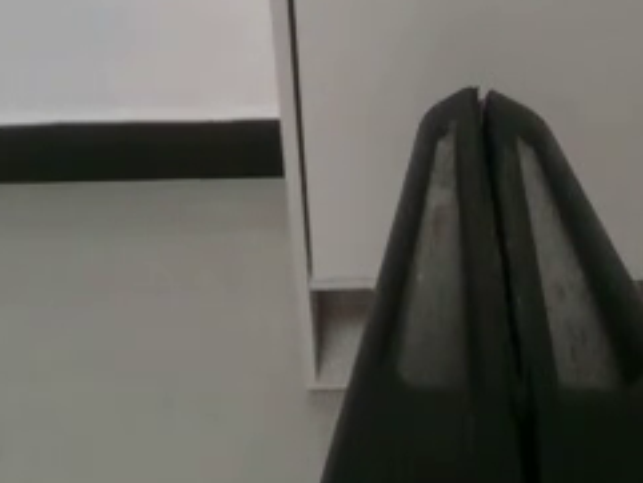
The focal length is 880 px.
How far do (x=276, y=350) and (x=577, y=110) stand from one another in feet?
1.337

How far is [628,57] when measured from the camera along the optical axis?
532mm

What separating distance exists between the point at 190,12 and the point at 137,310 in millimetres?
298

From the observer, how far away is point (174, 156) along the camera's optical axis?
0.976m

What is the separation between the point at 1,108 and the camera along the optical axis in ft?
3.099

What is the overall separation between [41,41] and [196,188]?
219 millimetres

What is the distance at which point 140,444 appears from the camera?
80.0cm

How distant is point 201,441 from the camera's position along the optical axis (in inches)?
31.45

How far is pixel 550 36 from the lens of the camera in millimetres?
518

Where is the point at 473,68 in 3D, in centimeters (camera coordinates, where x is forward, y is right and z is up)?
(53.2, 9.5, 10.9)

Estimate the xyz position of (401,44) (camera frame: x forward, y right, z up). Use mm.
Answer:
(516, 48, 119)

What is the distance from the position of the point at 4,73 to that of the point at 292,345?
1.327 feet

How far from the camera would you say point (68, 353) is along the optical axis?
34.05 inches

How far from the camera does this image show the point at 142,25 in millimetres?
870

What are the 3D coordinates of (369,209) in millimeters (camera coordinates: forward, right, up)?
(616, 34, 23)

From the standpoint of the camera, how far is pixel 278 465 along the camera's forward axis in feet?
2.565

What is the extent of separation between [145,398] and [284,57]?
43.1 cm
